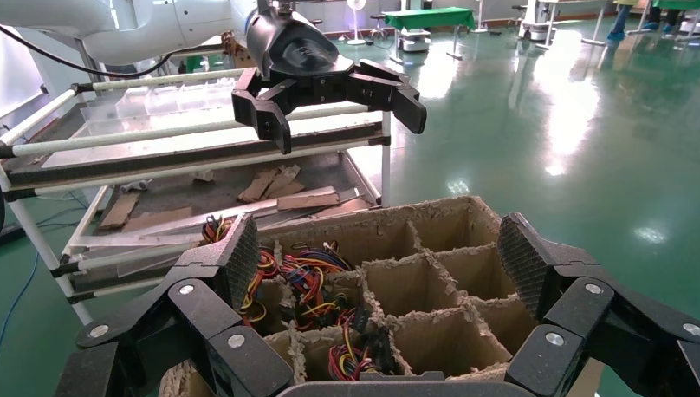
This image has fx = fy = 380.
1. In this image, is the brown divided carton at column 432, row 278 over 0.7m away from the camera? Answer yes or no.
No
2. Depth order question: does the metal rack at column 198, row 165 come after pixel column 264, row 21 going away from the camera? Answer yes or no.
Yes
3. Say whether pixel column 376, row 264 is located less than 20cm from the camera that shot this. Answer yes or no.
No
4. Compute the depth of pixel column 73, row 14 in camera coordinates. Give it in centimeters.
44cm
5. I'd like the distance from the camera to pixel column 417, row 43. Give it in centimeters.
621cm
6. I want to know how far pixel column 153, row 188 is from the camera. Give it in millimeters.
1711mm
